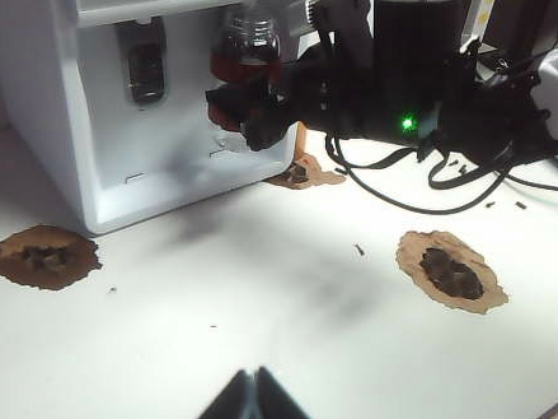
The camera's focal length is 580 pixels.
### From the spot @ column 164, row 77, how far is the spot at pixel column 279, row 305? No need to be exact. Reply in plain English.
About 227 millimetres, straight-line.

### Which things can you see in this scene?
A white boxy unit, a black robot arm with a green light, a clear and red bottle, black cables, and ragged brown patches with dark pieces on a white surface.

### What is the depth separation between the spot @ column 164, row 77 and the spot at pixel column 181, row 110, the farther of the two? No need to be exact. Reply in plain English.
About 85 millimetres further away.

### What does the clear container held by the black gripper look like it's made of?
clear plastic or glass

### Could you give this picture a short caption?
Robot arm working beside a white unit

